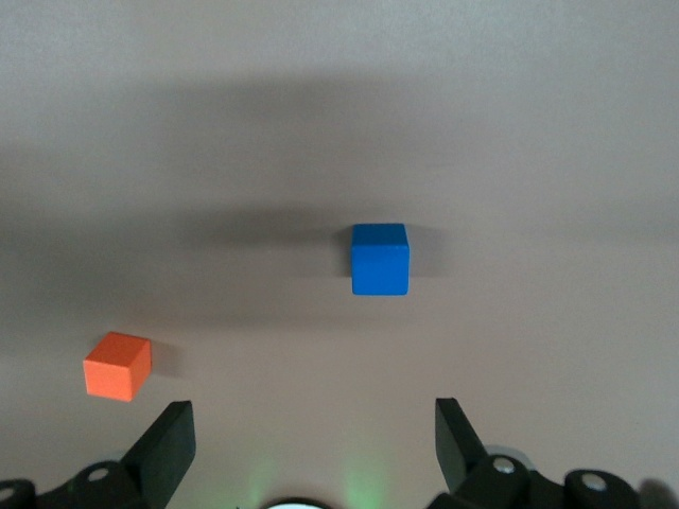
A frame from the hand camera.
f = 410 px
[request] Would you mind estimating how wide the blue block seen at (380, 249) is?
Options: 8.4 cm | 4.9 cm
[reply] 4.9 cm
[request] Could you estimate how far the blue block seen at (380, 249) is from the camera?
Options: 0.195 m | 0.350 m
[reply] 0.350 m
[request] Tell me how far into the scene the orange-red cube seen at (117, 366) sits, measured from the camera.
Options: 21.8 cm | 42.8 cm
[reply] 42.8 cm
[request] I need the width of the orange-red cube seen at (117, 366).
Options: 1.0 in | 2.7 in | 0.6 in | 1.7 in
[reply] 2.7 in
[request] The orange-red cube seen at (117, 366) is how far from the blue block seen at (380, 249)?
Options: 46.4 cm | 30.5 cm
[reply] 30.5 cm
